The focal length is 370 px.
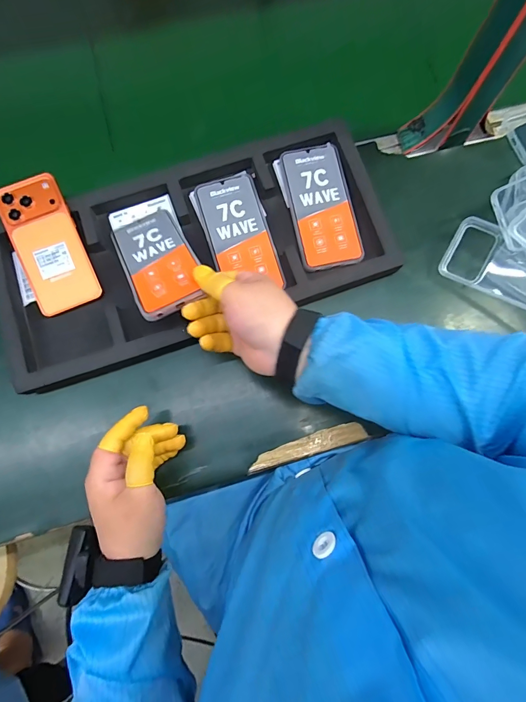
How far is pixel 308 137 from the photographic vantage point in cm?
49.0

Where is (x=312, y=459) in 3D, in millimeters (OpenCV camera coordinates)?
(62, 135, 457)

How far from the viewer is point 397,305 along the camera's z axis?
18.64 inches

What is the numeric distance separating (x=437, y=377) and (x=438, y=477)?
0.090 meters

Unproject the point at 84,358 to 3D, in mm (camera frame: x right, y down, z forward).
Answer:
(-210, 8, 430)

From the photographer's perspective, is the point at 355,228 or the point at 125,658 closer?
the point at 125,658

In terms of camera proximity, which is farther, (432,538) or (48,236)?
(48,236)

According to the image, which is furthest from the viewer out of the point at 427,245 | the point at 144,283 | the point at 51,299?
the point at 427,245

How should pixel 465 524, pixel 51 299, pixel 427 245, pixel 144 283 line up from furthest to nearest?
1. pixel 427 245
2. pixel 51 299
3. pixel 144 283
4. pixel 465 524

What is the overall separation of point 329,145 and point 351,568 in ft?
1.589

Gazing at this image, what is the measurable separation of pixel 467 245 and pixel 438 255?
0.155 ft

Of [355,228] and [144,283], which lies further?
[355,228]

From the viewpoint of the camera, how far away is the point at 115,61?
1042 millimetres

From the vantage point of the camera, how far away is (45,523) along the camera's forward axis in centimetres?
41.5

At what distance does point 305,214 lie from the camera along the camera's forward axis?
47.2 centimetres

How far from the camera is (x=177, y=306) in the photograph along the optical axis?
0.384 m

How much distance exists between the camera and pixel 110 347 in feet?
1.408

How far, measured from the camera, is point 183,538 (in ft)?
1.812

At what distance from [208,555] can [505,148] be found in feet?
2.363

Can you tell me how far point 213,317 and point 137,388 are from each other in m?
0.140

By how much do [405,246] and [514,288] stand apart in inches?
6.10

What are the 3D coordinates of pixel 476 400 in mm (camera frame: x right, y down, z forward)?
(170, 39, 292)

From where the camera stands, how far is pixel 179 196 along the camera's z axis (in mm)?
471
